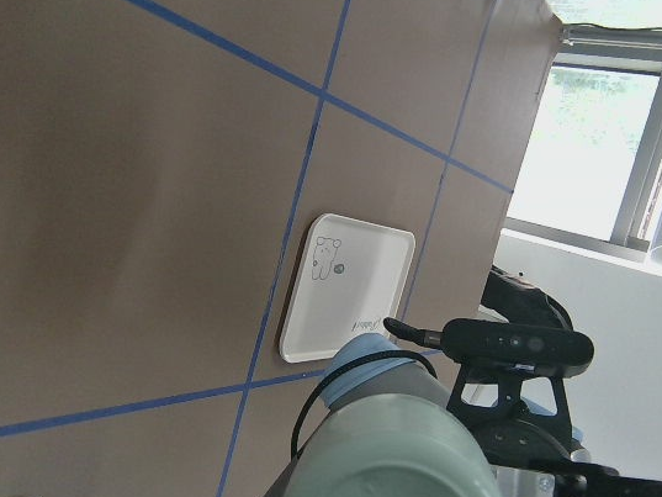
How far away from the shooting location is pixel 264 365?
31.37 inches

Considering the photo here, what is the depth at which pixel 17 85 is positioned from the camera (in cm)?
45.5

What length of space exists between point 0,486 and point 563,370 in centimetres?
50.8

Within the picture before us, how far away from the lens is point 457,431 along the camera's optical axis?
0.173 meters

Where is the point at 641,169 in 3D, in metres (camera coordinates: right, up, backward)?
(1.308, 0.333, -2.377)

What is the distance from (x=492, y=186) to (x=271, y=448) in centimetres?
75.7

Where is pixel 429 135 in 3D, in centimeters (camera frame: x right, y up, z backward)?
(17.0, 19.6, -99.0)

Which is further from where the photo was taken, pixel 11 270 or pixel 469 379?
pixel 11 270

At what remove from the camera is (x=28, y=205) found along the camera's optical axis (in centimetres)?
48.5

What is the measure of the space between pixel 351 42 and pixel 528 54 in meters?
0.638

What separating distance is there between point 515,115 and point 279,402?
0.835 meters

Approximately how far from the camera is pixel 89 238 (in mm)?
536

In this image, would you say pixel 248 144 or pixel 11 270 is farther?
pixel 248 144

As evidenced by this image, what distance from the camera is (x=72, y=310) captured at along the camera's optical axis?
0.542m

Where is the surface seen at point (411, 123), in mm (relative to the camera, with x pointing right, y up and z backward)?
(130, 202, -932)

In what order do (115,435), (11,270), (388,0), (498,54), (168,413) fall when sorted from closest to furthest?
(11,270) < (115,435) < (168,413) < (388,0) < (498,54)

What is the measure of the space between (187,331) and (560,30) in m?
1.153

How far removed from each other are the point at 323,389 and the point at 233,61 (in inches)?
14.07

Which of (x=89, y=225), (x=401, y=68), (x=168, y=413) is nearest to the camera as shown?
(x=89, y=225)

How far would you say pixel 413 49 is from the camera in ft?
2.886

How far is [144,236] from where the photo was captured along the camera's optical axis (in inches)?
22.97

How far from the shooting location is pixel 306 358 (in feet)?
2.847

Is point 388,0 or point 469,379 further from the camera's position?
point 388,0
